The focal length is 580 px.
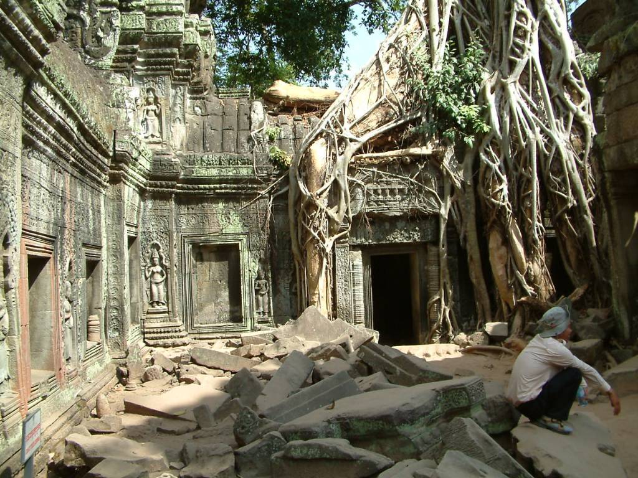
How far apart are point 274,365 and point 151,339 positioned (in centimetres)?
233

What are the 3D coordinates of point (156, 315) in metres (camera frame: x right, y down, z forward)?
(-2.33, 1.10, 8.37)

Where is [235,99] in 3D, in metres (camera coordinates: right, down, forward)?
(-1.41, -2.37, 9.87)

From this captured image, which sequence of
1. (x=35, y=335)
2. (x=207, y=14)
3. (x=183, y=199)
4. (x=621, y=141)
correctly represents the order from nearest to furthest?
1. (x=35, y=335)
2. (x=621, y=141)
3. (x=183, y=199)
4. (x=207, y=14)

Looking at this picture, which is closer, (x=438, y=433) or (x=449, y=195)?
(x=438, y=433)

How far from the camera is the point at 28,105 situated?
434 cm

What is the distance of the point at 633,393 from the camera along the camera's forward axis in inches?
195

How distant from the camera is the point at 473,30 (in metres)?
10.1

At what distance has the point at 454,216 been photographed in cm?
909

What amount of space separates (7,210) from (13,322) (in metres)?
0.73

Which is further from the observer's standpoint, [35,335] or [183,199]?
[183,199]

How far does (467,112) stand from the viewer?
894 centimetres

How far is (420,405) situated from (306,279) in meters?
5.40

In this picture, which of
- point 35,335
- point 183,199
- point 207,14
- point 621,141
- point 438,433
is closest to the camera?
point 438,433

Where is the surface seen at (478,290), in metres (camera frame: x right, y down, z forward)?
(2.44, 0.80, 8.91)

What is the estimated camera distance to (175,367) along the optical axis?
6965 mm

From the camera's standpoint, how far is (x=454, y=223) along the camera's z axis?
9141mm

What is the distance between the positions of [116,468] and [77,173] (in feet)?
10.5

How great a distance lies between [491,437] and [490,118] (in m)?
6.29

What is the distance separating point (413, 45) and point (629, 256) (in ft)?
17.7

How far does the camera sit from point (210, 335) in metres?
8.70

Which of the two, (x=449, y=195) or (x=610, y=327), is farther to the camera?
(x=449, y=195)

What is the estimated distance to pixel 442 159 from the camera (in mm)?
9078
